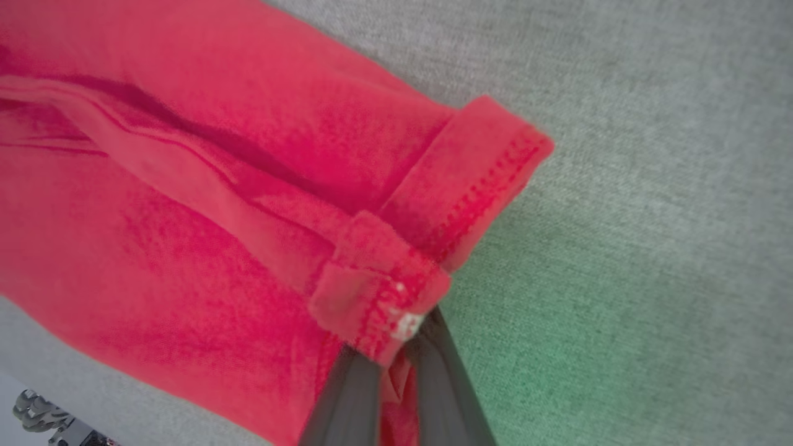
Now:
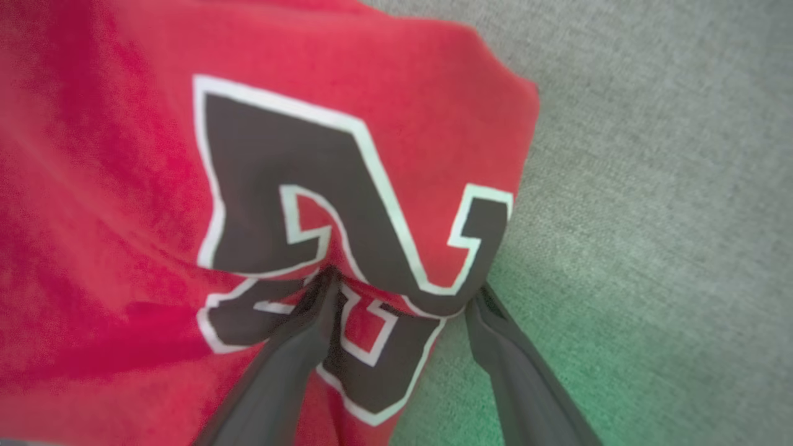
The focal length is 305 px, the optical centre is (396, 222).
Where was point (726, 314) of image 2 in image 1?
[525, 74]
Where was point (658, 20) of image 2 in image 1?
out of view
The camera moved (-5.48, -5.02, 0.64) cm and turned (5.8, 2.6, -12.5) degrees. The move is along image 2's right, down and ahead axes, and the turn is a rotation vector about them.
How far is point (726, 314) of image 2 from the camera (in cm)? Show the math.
Same point in image 1: (525, 74)
Lens distortion: too large to triangulate
Depth by eye ≈ 8.2 cm
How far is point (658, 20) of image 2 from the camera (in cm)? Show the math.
Same point in image 1: out of view, so can't triangulate
Depth by eye ≈ 8.8 cm
